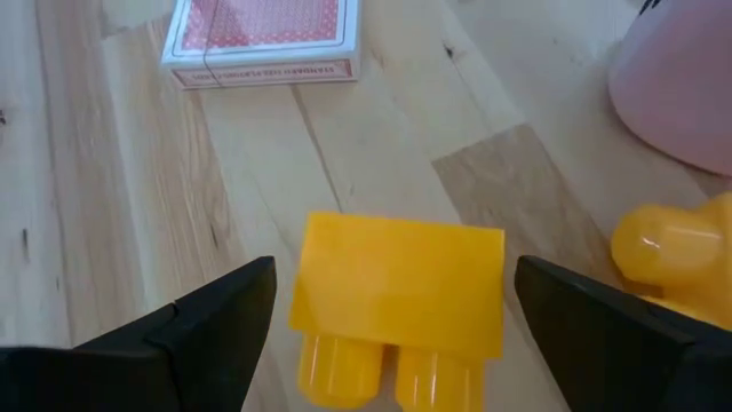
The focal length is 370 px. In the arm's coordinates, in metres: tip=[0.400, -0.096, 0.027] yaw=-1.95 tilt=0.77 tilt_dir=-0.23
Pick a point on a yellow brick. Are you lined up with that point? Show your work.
Yellow brick: at (398, 299)
Going straight down, the gripper lands at: (403, 275)
Error right in the image ≈ -0.002 m
Error up in the image ≈ -0.007 m
Image right, in the arm's axes = (cos(yaw), sin(yaw)) = (cos(-1.95), sin(-1.95)) = (-0.370, -0.929)
Image up, in the arm's axes = (-sin(yaw), cos(yaw)) = (0.929, -0.370)
Move = error right × image right + error up × image up = -0.002 × (-0.370, -0.929) + (-0.007) × (0.929, -0.370) = (-0.006, 0.004) m
Goal = tip + move = (0.400, -0.096) + (-0.006, 0.004) = (0.394, -0.092) m
Distance to move = √((-0.006)² + 0.004²) = 0.007 m
Lined up (within 0.02 m)? 0.007 < 0.02, so yes
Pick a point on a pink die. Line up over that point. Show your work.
Pink die: at (683, 85)
Going straight down, the gripper lands at: (403, 275)
Error right in the image ≈ 0.093 m
Error up in the image ≈ 0.058 m
Image right, in the arm's axes = (cos(yaw), sin(yaw)) = (cos(-1.95), sin(-1.95)) = (-0.370, -0.929)
Image up, in the arm's axes = (-sin(yaw), cos(yaw)) = (0.929, -0.370)
Move = error right × image right + error up × image up = 0.093 × (-0.370, -0.929) + 0.058 × (0.929, -0.370) = (0.019, -0.108) m
Goal = tip + move = (0.400, -0.096) + (0.019, -0.108) = (0.419, -0.204) m
Distance to move = √(0.019² + (-0.108)²) = 0.110 m
Lined up already (within 0.02 m)? 0.110 ≥ 0.02, so no
